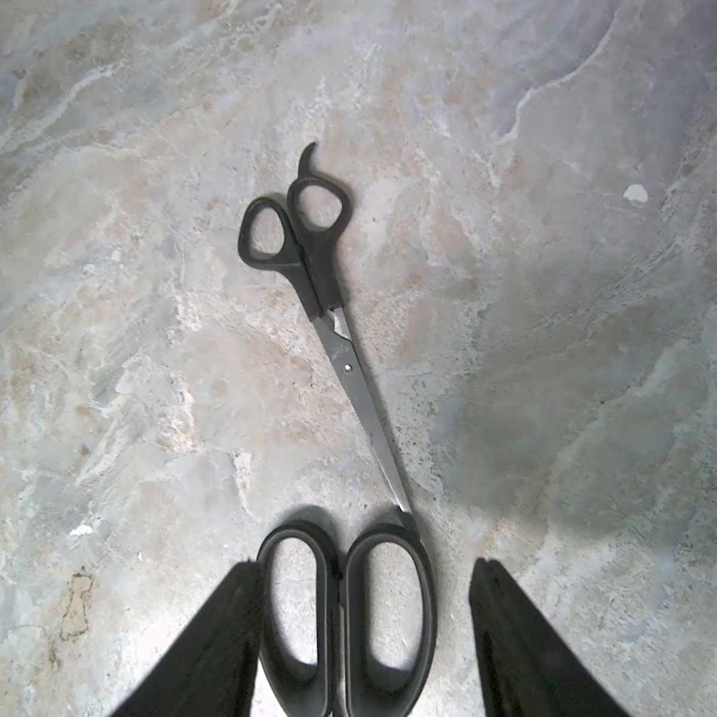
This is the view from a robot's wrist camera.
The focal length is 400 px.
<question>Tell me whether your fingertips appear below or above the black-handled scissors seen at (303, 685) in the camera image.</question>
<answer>Above</answer>
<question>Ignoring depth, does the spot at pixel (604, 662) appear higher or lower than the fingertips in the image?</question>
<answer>Lower</answer>
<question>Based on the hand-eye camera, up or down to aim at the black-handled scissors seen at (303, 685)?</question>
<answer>Down</answer>
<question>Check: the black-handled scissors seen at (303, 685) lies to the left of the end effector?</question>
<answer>Yes</answer>
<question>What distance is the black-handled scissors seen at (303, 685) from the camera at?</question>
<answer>About 15.3 cm</answer>
